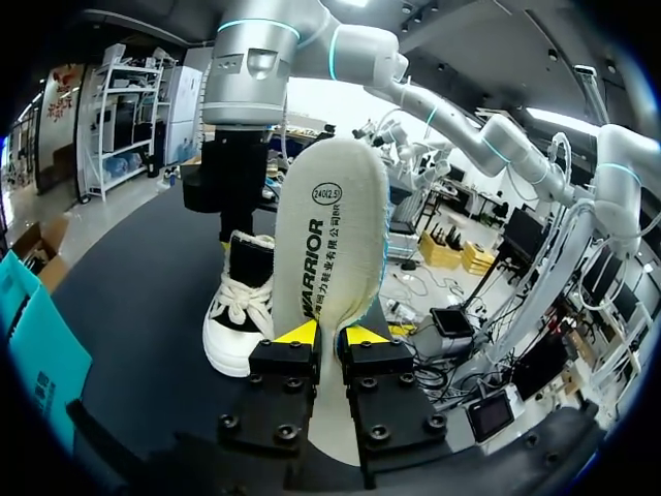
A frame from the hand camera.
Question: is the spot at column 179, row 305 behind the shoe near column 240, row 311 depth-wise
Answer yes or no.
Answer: yes

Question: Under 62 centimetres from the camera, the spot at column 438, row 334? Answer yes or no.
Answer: no

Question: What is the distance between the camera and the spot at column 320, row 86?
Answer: Approximately 390 centimetres.

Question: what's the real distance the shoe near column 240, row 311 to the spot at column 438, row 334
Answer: My estimate is 101 centimetres.

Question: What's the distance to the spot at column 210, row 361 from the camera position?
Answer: About 22 centimetres.

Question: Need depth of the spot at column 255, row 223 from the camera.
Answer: Looks like 55 centimetres.

